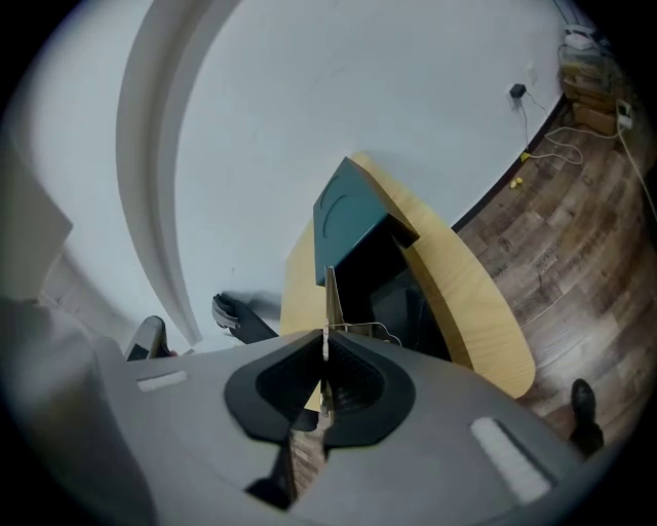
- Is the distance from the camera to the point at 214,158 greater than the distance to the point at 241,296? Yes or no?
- no
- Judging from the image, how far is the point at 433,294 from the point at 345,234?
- about 5.4 inches
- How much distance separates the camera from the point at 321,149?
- about 17.8 inches
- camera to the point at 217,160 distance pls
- about 16.8 inches
